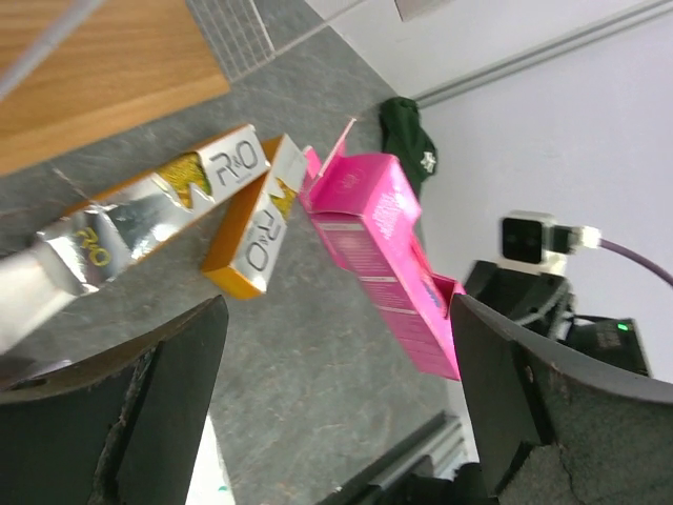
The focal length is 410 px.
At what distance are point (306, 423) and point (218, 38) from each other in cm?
43.2

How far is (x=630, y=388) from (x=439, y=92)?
3.225 feet

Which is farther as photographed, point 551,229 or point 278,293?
point 278,293

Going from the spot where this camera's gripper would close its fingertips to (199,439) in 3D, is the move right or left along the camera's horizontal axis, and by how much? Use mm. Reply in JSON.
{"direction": "left", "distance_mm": 41}

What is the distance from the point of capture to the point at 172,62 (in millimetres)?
376

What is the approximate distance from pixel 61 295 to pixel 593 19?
968 millimetres

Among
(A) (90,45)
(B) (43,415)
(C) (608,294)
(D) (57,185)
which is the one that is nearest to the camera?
(B) (43,415)

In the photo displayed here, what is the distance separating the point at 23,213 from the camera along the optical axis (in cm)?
26.4

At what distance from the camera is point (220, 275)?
0.368 metres

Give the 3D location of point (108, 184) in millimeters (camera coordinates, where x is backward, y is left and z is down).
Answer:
(-316, 181, -54)

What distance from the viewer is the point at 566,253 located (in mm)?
348

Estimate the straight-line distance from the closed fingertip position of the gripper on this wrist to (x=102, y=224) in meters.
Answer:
0.198

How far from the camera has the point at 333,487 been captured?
47.8cm

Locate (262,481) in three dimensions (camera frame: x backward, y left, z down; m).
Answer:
(-0.389, 0.076, 0.216)

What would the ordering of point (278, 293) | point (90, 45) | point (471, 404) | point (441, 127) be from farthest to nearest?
point (441, 127), point (278, 293), point (90, 45), point (471, 404)

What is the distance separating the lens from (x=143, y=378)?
0.284ft

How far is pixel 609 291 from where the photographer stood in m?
0.757

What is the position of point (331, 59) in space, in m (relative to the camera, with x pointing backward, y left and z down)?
(-0.692, 0.018, -0.328)

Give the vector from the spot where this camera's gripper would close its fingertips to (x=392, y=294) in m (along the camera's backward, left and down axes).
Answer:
(-0.068, -0.028, 0.002)

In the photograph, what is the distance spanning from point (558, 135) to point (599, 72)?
0.449 ft

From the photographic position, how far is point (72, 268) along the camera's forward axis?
24.8 cm

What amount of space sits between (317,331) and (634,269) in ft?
2.004

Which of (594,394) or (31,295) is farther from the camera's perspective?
(31,295)

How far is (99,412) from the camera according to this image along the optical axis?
0.234 ft

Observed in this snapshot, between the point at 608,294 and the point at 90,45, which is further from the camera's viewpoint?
the point at 608,294

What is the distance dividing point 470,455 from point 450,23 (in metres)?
0.864

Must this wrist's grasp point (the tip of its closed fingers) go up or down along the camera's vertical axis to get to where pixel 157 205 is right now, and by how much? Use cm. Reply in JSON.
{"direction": "up", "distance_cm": 5.4}
